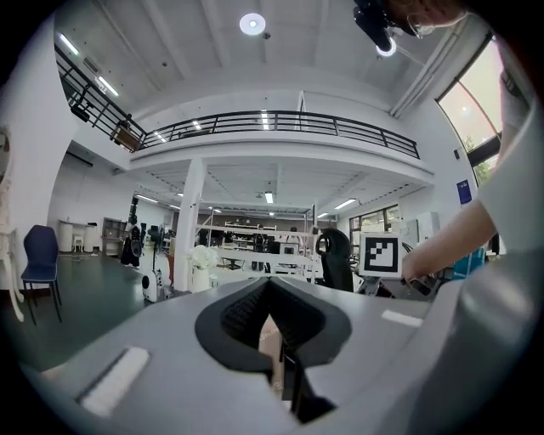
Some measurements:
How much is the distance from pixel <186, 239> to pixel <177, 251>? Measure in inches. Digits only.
10.6
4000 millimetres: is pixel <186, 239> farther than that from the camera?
no
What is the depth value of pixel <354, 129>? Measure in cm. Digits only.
230.4
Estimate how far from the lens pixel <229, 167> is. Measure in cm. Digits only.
300.8
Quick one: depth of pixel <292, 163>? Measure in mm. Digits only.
2145
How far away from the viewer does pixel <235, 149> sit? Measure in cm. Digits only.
204.0
